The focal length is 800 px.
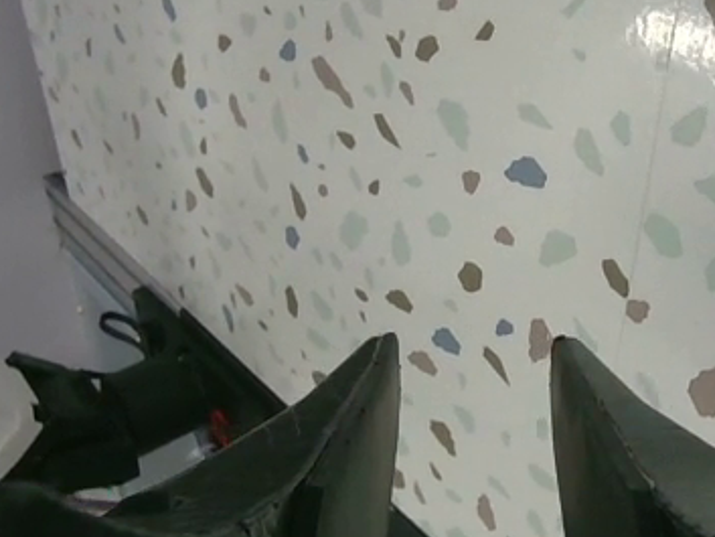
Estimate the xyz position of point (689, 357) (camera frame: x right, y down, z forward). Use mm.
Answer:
(104, 28, 239)

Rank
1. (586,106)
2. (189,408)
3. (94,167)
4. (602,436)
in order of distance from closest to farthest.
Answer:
(602,436)
(586,106)
(189,408)
(94,167)

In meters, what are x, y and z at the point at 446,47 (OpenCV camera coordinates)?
(0.032, -0.079, 0.281)

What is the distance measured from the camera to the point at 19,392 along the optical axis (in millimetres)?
510

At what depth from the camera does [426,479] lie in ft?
1.342

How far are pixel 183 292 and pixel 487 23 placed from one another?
15.64 inches

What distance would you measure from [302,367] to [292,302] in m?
0.045

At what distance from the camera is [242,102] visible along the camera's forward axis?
42.6 centimetres

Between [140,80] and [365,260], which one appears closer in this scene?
[365,260]

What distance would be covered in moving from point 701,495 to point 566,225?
20.0 centimetres

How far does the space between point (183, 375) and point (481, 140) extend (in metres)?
0.372

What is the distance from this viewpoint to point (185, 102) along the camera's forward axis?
1.586ft

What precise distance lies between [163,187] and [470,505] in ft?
1.016

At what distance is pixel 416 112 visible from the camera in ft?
1.013

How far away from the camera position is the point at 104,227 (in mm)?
717

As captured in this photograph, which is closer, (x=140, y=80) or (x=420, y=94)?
(x=420, y=94)

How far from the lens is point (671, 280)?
23.5 centimetres

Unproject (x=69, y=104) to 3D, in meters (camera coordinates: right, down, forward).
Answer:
(-0.225, -0.130, 0.668)

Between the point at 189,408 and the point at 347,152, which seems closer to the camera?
the point at 347,152

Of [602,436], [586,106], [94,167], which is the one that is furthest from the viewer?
[94,167]

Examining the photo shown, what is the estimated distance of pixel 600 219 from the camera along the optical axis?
250 mm

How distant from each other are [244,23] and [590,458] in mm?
342

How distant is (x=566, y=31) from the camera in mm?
235
